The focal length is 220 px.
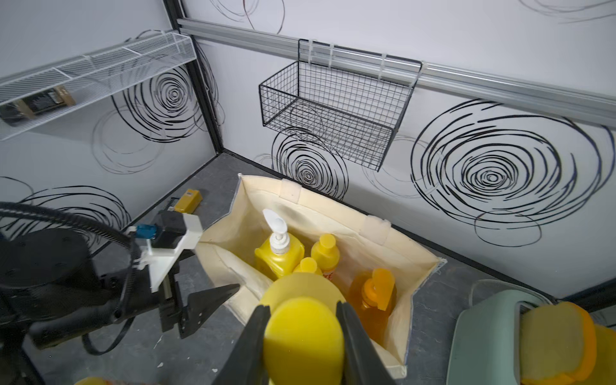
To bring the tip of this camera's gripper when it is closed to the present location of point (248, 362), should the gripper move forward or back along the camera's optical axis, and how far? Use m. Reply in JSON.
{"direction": "back", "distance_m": 0.032}

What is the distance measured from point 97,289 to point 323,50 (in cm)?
51.2

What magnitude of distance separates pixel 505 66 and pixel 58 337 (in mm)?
684

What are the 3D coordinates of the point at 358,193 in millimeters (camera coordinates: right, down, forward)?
(188, 5, 715)

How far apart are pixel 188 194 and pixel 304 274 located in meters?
0.71

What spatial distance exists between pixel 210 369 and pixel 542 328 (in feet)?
1.96

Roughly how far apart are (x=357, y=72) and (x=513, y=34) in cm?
24.0

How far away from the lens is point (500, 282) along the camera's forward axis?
0.57 metres

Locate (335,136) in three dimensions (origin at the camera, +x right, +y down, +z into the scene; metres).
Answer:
(0.098, -0.151, 0.632)

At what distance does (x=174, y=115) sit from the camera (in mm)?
742

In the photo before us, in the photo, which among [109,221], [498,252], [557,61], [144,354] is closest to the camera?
[557,61]

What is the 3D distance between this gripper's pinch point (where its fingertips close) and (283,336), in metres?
0.03

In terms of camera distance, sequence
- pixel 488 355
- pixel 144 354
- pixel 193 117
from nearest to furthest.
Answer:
pixel 488 355 → pixel 144 354 → pixel 193 117

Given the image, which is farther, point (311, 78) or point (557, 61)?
point (311, 78)

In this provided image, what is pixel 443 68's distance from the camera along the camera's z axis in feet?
1.24

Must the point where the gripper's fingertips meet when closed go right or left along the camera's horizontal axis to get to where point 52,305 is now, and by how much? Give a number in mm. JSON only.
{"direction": "left", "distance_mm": 226}

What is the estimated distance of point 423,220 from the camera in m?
0.64

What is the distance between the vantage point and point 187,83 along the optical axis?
74.2 cm

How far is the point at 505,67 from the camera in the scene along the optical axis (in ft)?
1.17

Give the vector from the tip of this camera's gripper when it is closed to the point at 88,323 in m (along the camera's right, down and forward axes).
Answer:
(-0.227, 0.080, 0.133)

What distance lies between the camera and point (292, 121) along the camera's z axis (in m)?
0.68

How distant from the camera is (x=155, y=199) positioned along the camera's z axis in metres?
0.79

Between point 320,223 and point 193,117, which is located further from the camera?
point 193,117

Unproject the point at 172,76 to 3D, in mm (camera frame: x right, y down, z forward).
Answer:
(-415, -345, 690)

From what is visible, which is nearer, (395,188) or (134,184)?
(395,188)

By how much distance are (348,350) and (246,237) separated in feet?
1.28

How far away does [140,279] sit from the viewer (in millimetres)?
258
